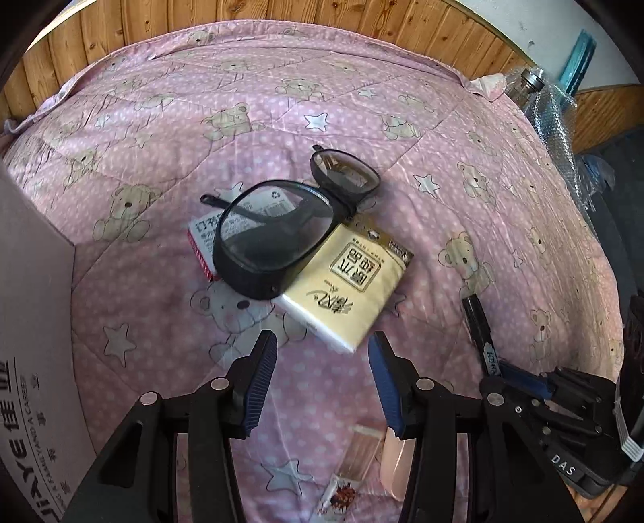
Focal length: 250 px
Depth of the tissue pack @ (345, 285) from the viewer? Roughly 12.6 centimetres.
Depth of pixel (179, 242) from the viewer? Roughly 14.1 centimetres.
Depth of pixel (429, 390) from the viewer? Roughly 7.2 centimetres.
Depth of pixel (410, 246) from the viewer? Roughly 17.3 centimetres.
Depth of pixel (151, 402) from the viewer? Roughly 6.1 centimetres.
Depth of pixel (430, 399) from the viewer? Roughly 6.7 centimetres.
